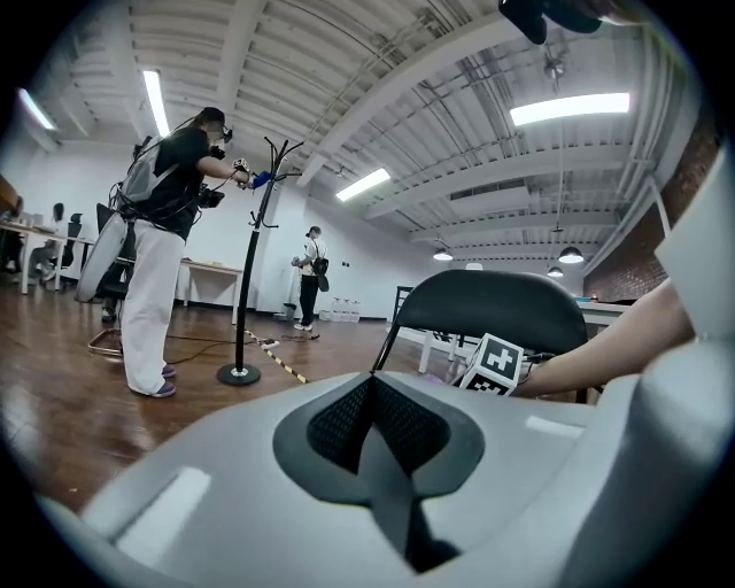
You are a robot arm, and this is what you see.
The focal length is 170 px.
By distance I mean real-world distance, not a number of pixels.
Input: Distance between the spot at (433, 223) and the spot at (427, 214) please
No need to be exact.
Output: That's roughly 0.5 meters.
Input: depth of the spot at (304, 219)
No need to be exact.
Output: Its depth is about 3.3 meters.
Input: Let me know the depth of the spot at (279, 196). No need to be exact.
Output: Depth: 2.8 meters.
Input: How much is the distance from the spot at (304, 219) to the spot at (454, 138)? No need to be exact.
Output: roughly 3.0 meters
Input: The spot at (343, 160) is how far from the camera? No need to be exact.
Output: It's roughly 2.6 meters from the lens.
